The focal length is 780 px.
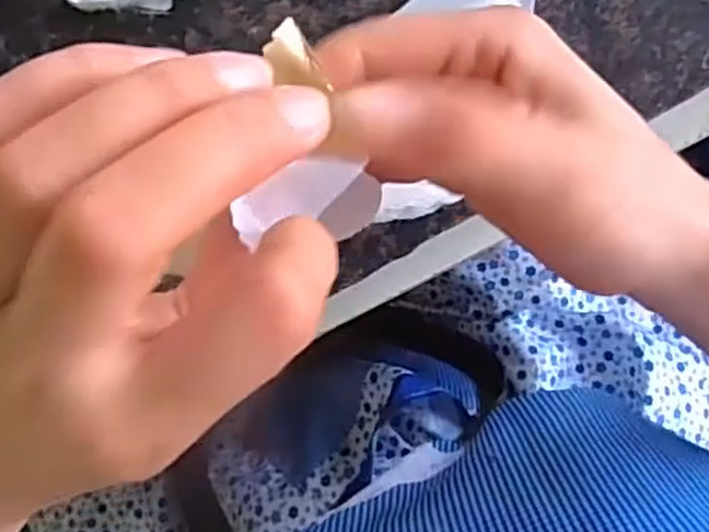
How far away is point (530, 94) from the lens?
206 mm

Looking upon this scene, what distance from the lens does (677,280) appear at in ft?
0.742

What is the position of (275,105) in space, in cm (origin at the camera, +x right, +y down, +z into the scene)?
(-1.5, -3.1, 14.5)

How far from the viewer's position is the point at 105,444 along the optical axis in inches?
6.37

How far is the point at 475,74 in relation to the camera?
0.687 feet

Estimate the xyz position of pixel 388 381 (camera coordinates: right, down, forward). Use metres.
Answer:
(0.020, 0.062, 0.448)

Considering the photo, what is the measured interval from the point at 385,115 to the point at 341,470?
1.020 ft

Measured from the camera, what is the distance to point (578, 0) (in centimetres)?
34.5

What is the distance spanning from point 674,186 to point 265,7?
211 millimetres

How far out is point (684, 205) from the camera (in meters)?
0.212

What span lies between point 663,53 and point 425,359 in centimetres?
23.5

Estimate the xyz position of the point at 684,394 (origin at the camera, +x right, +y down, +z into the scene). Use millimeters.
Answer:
(194, 73, 458)

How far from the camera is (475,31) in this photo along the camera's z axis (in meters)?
0.206

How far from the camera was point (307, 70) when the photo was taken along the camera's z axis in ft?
0.621

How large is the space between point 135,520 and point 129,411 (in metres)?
0.410

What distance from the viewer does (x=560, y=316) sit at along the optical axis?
47.5cm

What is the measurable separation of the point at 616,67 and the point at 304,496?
0.916 feet
